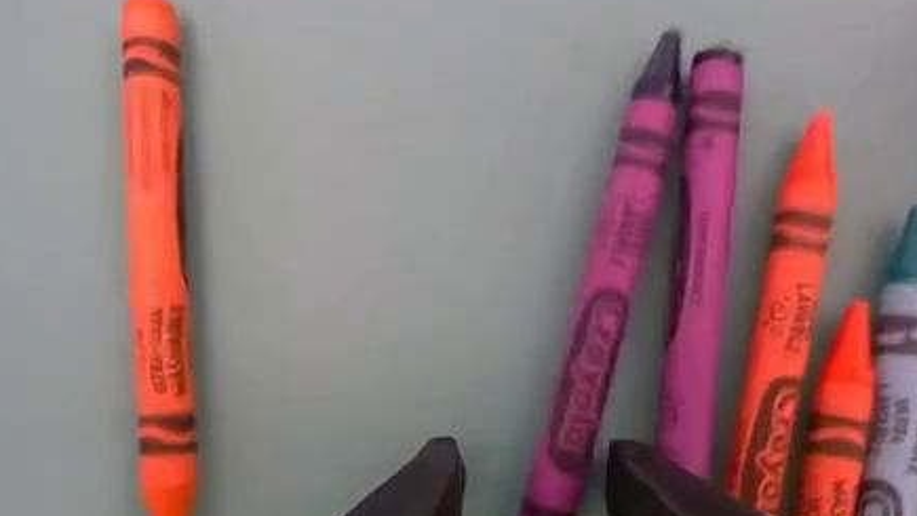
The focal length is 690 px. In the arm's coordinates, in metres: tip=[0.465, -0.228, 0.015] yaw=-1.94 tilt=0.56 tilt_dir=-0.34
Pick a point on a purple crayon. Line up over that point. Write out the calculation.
Purple crayon: at (595, 331)
Spot straight below the gripper: (536, 472)
Error right in the picture ≈ 0.009 m
Error up in the picture ≈ 0.023 m
Picture right, in the arm's axes = (cos(yaw), sin(yaw)) = (cos(-1.94), sin(-1.94)) = (-0.361, -0.933)
Picture up, in the arm's axes = (-sin(yaw), cos(yaw)) = (0.933, -0.361)
Move = error right * picture right + error up * picture up = 0.009 * (-0.361, -0.933) + 0.023 * (0.933, -0.361) = (0.018, -0.017) m
New position = tip + move = (0.465, -0.228) + (0.018, -0.017) = (0.483, -0.245) m
Length of the move = sqrt(0.018^2 + (-0.017)^2) = 0.025 m
Lined up to begin with (within 0.02 m)? 0.025 >= 0.02, so no
